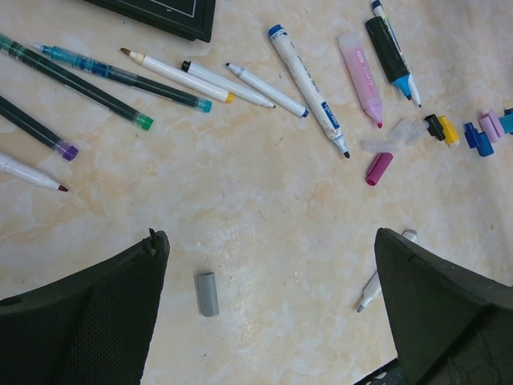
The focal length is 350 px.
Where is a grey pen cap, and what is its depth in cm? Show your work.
Position in the image: (205, 282)
Edge pixels: (204, 274), (209, 316)
Size in the image = sqrt((209 - 204)^2 + (316 - 274)^2) = 42 px
Physical size ≈ 3.1 cm
Distance = focal length * physical size / size in the image = 350 * 3.1 / 42 = 25.8 cm
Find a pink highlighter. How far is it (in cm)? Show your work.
Position in the image: (349, 42)
Edge pixels: (346, 34), (379, 128)
Size in the image = sqrt((379 - 346)^2 + (128 - 34)^2) = 100 px
Physical size ≈ 10.5 cm
Distance = focal length * physical size / size in the image = 350 * 10.5 / 100 = 36.8 cm
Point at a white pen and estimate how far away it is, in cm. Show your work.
Position in the image: (199, 84)
Edge pixels: (121, 51), (233, 99)
Size in the image = sqrt((233 - 121)^2 + (99 - 51)^2) = 122 px
Physical size ≈ 8.9 cm
Distance = focal length * physical size / size in the image = 350 * 8.9 / 122 = 25.5 cm
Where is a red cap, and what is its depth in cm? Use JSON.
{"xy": [382, 160], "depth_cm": 36.1}
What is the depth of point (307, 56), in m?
0.34
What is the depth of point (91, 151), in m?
0.23
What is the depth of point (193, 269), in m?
0.26
